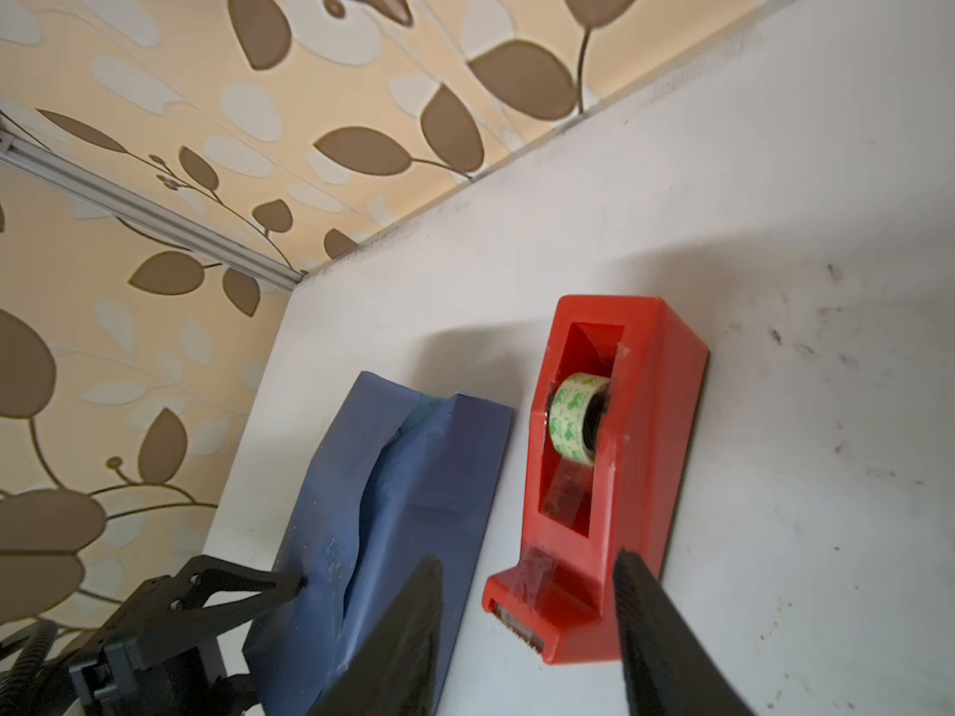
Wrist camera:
If the photo were rotated 180 degrees, which side would the red tape dispenser end up on, left or right?
Answer:
left
Pushed sideways the short way to the frame's border, which border does the red tape dispenser hit, right or left?
Answer:
right
